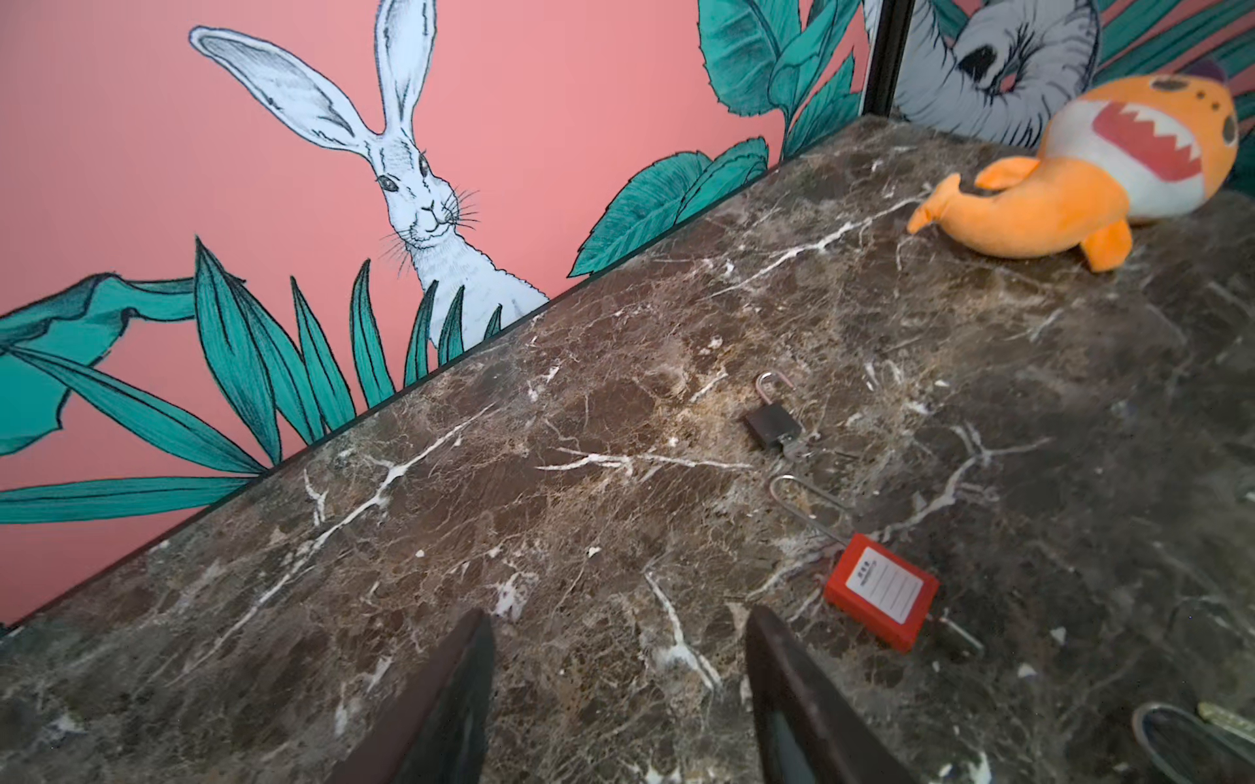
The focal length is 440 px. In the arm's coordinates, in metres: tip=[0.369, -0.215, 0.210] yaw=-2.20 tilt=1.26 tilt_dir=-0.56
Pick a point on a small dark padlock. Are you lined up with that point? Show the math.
Small dark padlock: at (773, 426)
Going straight down, the gripper lands at: (684, 759)
Offset right in the picture ≈ 0.091 m
Offset up in the picture ≈ 0.180 m
Picture right, in the arm's axes = (cos(yaw), sin(yaw)) = (cos(-2.20), sin(-2.20)) = (-0.589, -0.808)
Picture up, in the arm's axes = (-sin(yaw), cos(yaw)) = (0.808, -0.589)
Move = offset right × picture right + offset up × picture up = 0.091 × (-0.589, -0.808) + 0.180 × (0.808, -0.589) = (0.092, -0.180) m
Target = tip + move = (0.369, -0.215) + (0.092, -0.180) = (0.461, -0.395) m
Distance to move = √(0.092² + (-0.180)²) = 0.202 m
Lined up (within 0.02 m)? 0.202 ≥ 0.02, so no
